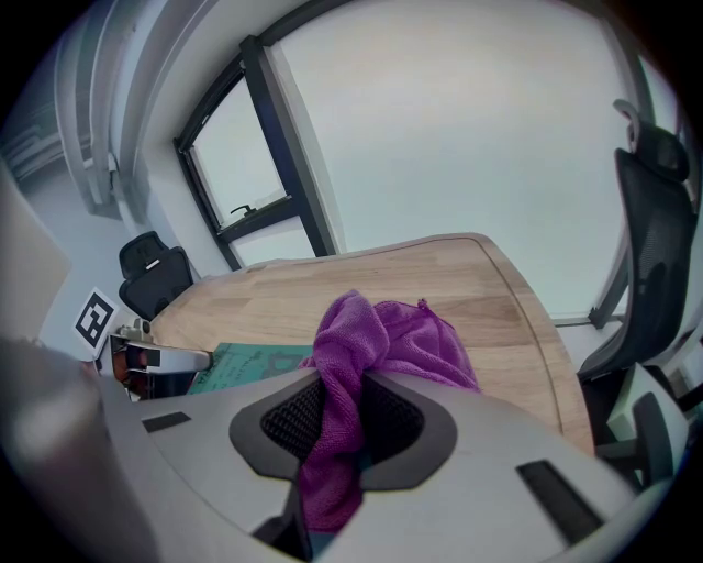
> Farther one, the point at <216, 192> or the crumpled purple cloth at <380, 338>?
It would be the point at <216, 192>.
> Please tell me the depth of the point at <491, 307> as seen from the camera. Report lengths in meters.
Maybe 0.157 m.
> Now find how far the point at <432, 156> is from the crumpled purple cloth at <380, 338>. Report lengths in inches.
Around 27.5 in, point to point.
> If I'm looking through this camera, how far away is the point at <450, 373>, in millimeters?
Around 90 mm.
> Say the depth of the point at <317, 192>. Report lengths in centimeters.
Approximately 71.4 cm.
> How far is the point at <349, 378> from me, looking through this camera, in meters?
Somewhere near 0.084 m.
